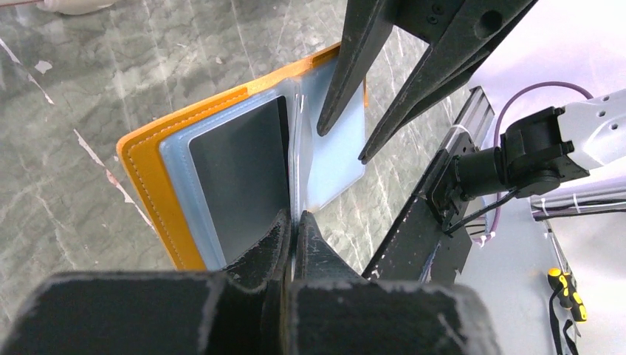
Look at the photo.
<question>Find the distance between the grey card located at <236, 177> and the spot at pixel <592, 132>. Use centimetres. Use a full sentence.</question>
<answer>Between the grey card located at <236, 177> and the spot at pixel <592, 132>, the distance is 36.7 centimetres.</answer>
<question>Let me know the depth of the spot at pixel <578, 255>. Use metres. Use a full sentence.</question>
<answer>Relative to the camera, the spot at pixel <578, 255> sits at a depth of 0.903 metres.</answer>
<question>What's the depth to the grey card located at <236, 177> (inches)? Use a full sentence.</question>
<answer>The distance between the lens and the grey card located at <236, 177> is 5.7 inches.</answer>
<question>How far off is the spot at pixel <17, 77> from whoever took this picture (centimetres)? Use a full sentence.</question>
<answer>The distance from the camera to the spot at pixel <17, 77> is 16.5 centimetres.</answer>
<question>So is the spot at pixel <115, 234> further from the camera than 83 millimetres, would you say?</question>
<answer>yes</answer>
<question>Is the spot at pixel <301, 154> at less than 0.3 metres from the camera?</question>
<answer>yes</answer>
